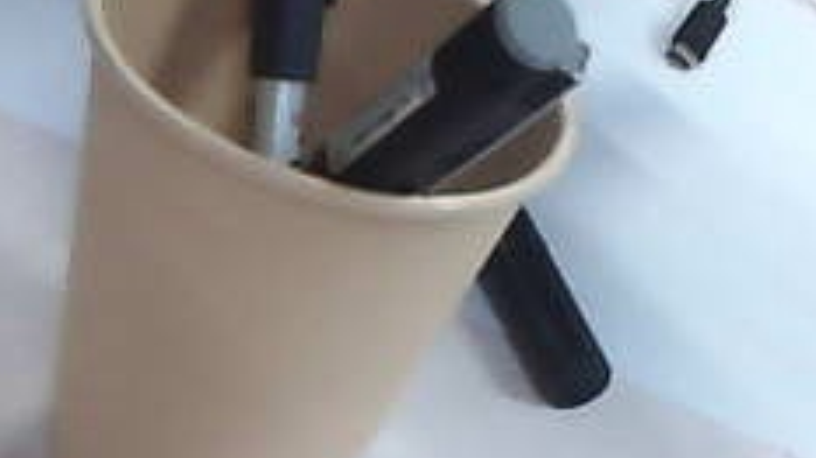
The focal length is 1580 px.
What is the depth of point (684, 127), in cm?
44.4
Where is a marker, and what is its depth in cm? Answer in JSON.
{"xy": [513, 61], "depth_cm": 19.6}
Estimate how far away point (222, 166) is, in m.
0.209
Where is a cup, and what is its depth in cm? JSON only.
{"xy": [253, 305], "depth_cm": 22.4}
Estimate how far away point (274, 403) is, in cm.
23.8
